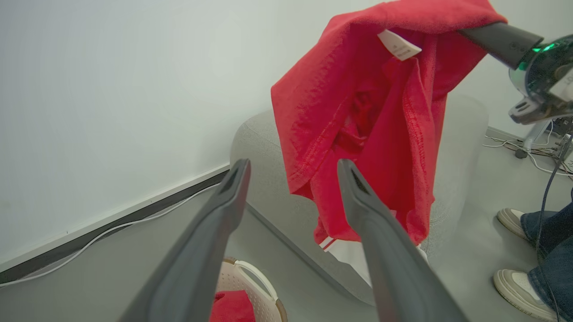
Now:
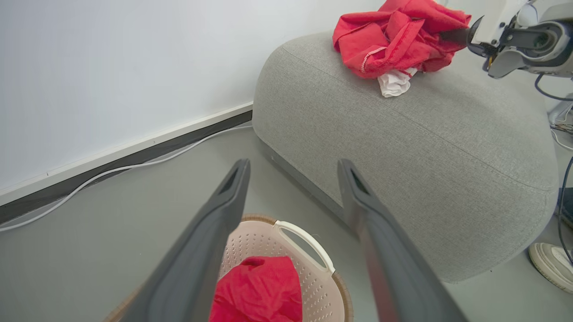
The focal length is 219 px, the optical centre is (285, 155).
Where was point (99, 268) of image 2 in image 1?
[102, 307]
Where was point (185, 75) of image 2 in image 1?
[176, 148]
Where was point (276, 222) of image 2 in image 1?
[236, 261]
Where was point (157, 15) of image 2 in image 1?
[153, 111]
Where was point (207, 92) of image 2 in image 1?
[195, 157]
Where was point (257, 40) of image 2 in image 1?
[234, 114]
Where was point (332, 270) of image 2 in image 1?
[275, 298]
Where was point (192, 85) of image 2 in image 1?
[182, 154]
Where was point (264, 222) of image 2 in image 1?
[228, 263]
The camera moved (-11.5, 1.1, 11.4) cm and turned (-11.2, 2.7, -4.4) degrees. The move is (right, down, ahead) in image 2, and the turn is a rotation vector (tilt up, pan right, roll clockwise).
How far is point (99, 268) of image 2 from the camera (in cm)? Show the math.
Match in image 1: (102, 307)
Lens distortion: too large to triangulate
Depth by eye ≈ 34.6 cm
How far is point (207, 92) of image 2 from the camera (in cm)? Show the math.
Match in image 1: (195, 157)
Lens distortion: small
With the camera's turn undone = (195, 157) rotated by (11.2, -2.7, 4.4) degrees = (182, 106)
Disparity in x = 182 - 207 = -25 px
Pixels from centre = 182 - 285 = -103 px
Depth = (focal length × move right - pixels from centre × move ahead) / disparity = (219 × (-11.5) - (-103) × 11.4) / (-25) = (-2518.5 - (-1174.2)) / (-25) = -1344.3 / (-25) = 53.8 cm
